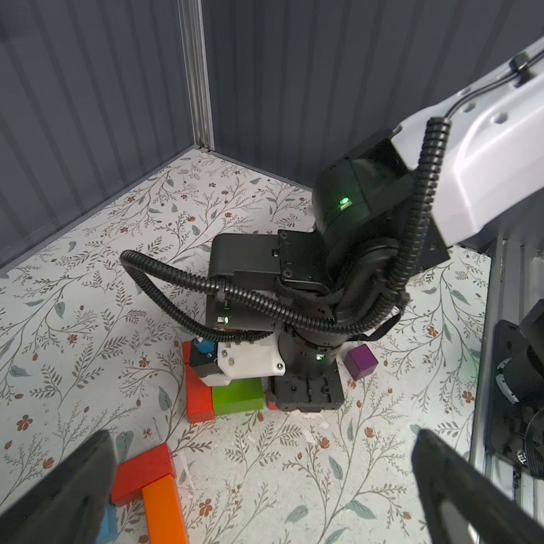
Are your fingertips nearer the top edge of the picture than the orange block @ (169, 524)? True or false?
true
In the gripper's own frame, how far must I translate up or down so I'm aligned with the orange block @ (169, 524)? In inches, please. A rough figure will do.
down by 9 inches
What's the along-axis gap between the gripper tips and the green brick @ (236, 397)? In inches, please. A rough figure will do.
8 inches
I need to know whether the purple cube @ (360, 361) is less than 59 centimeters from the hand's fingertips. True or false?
true
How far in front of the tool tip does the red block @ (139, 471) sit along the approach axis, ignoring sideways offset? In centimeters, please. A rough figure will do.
13 centimeters
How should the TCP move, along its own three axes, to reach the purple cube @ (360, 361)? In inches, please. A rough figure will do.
right by 5 inches / down by 7 inches / forward by 9 inches
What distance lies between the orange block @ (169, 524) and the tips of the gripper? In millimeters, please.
265 millimeters
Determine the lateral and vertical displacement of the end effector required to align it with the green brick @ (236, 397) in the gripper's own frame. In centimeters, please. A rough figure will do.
left by 3 centimeters / down by 20 centimeters
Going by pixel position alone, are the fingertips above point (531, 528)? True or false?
true
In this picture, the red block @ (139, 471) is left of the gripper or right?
left
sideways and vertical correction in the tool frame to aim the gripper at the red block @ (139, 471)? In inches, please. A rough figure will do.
left by 5 inches / down by 9 inches
